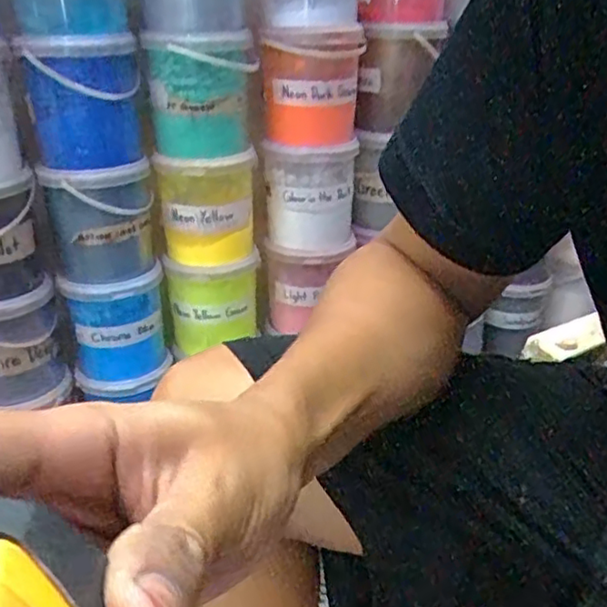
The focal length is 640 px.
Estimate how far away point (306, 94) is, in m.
0.936
